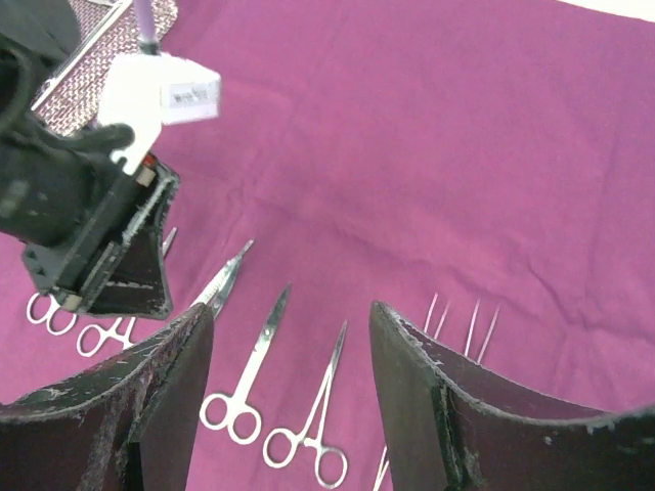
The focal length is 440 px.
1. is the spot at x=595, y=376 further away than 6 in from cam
Yes
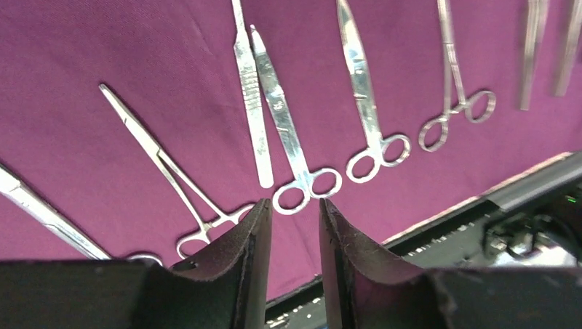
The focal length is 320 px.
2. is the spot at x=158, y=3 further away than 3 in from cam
Yes
